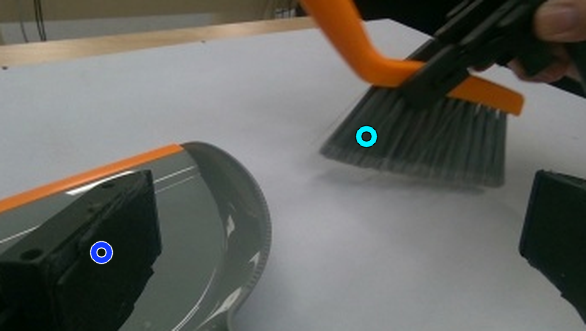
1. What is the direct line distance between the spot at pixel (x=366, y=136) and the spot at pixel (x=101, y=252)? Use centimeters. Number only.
20.2
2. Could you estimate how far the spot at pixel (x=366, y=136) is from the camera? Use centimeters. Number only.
24.8
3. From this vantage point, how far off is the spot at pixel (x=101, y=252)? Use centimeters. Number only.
6.8
